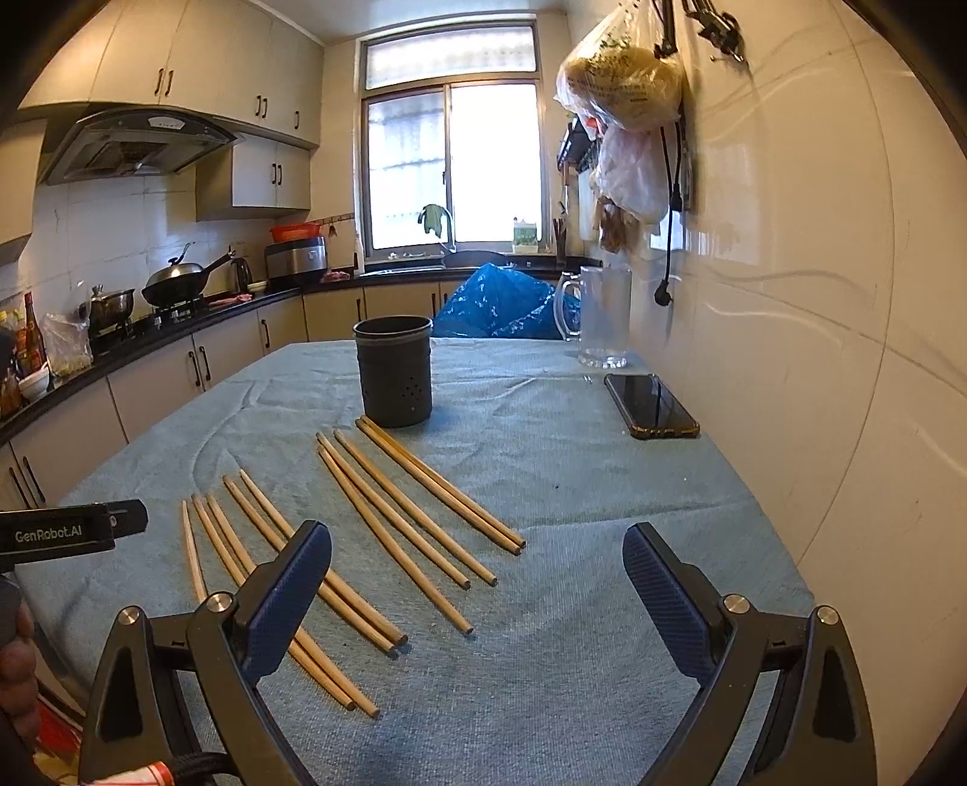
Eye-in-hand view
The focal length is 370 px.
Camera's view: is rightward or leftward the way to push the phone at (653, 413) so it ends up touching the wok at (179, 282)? leftward
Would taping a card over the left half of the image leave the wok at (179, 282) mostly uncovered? no
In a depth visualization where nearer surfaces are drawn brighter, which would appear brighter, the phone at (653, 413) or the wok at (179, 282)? the phone
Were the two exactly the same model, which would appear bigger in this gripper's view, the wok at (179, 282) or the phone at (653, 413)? the phone
